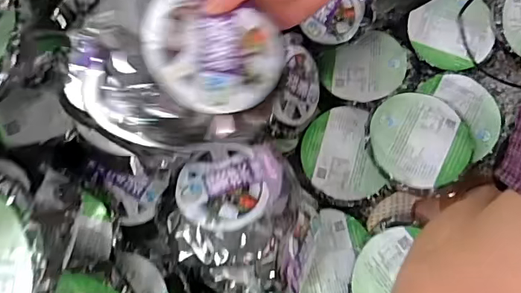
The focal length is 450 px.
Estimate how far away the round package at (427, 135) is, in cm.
69.6
